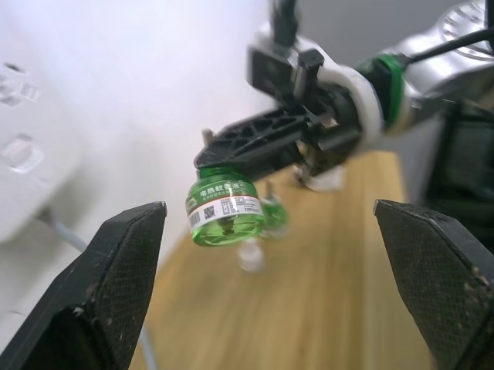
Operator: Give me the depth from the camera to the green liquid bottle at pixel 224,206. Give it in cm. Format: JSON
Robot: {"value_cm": 15.9}
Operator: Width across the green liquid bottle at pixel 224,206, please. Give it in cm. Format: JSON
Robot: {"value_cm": 4.0}
